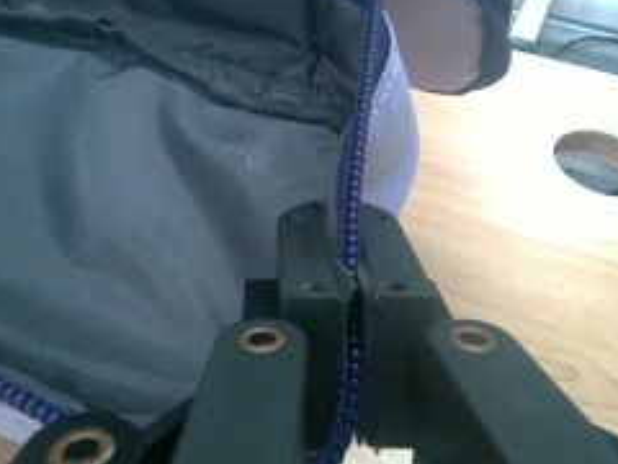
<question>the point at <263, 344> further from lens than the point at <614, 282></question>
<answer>No.</answer>
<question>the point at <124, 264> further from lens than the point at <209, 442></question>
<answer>Yes.</answer>
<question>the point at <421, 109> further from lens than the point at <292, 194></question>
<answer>Yes.</answer>
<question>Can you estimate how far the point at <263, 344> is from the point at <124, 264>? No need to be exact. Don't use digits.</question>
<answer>Six centimetres.</answer>
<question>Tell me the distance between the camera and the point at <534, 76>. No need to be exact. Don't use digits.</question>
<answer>Thirty-five centimetres.</answer>
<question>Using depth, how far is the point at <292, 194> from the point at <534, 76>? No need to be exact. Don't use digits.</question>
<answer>Twenty-seven centimetres.</answer>
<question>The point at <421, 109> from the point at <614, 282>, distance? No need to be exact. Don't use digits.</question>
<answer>Fourteen centimetres.</answer>
